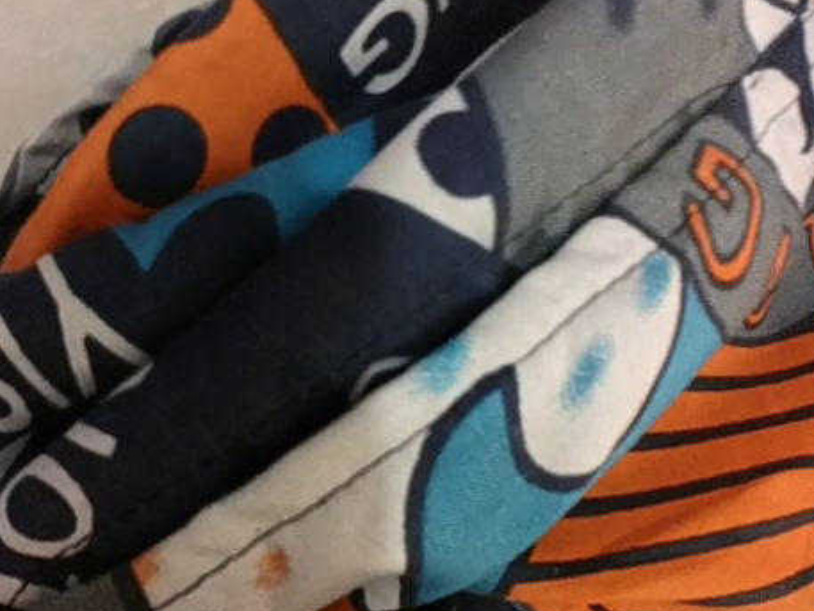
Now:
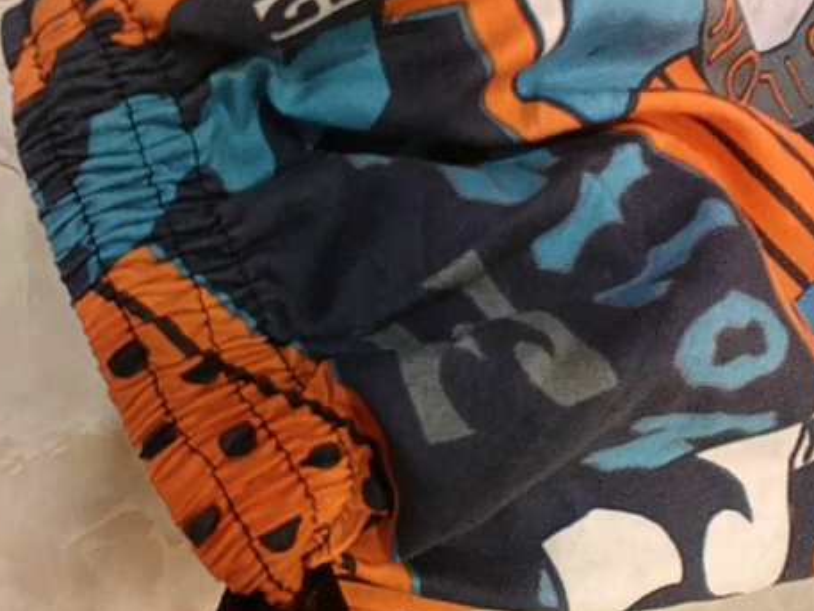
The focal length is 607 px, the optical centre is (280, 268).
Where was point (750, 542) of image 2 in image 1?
out of view
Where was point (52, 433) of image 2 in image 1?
out of view
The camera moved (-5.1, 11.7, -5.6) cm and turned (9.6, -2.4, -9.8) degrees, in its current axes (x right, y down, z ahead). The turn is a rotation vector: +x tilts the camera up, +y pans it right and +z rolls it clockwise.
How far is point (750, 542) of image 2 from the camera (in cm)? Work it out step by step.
In image 1: out of view, so can't triangulate
Depth ≈ 8.9 cm
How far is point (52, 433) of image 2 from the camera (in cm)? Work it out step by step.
In image 1: out of view, so can't triangulate
Depth ≈ 13.7 cm
